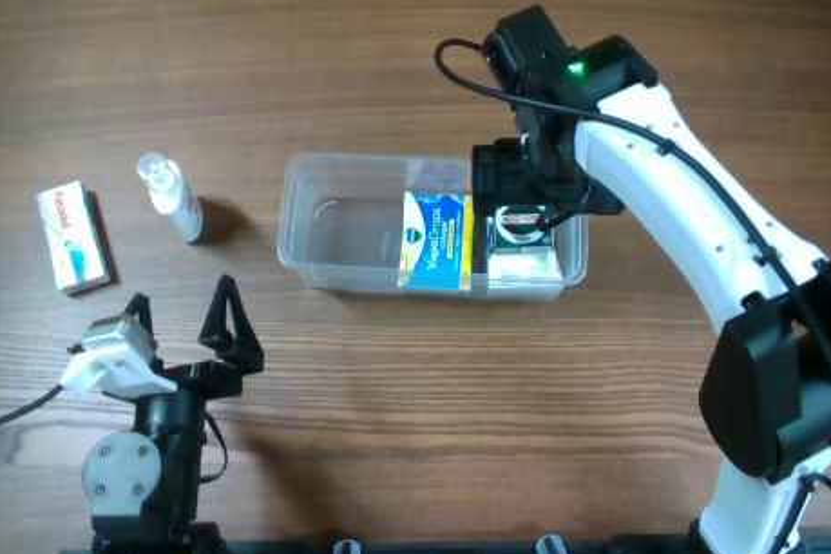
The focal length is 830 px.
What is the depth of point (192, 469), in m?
0.676
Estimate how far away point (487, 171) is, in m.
0.771
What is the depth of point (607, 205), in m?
0.763
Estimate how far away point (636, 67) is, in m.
0.567
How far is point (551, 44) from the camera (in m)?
0.644
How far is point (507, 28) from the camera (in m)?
0.647
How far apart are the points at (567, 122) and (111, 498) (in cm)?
41.4
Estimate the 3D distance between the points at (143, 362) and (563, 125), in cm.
39.6
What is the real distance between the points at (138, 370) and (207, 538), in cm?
15.0
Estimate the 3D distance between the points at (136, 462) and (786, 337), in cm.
43.9
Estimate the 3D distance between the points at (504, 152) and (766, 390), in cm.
36.2
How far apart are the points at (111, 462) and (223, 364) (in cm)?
14.9
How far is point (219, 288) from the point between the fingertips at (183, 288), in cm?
5.5
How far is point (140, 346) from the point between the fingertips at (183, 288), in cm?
7.1
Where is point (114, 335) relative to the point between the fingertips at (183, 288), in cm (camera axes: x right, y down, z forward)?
-5.4, 4.1, -2.3
